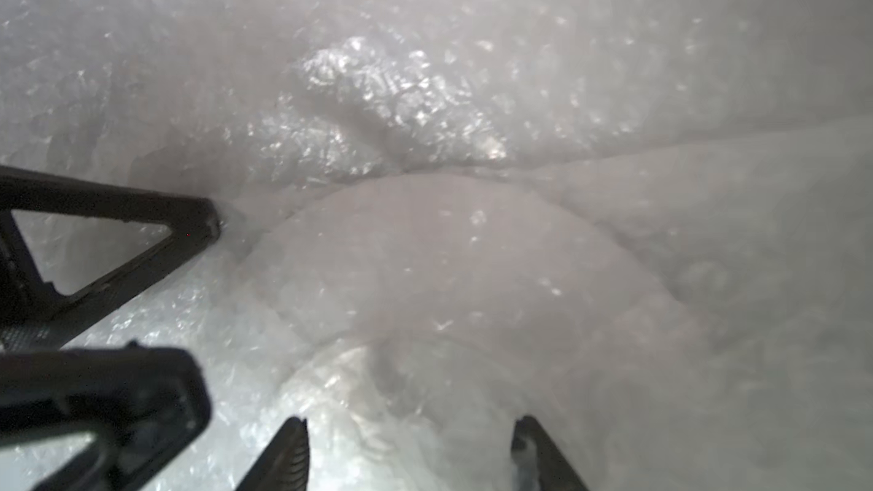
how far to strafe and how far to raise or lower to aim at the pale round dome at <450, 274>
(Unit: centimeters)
1.2 cm to the right, 1.1 cm up
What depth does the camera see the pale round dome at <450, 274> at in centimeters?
13.0 cm
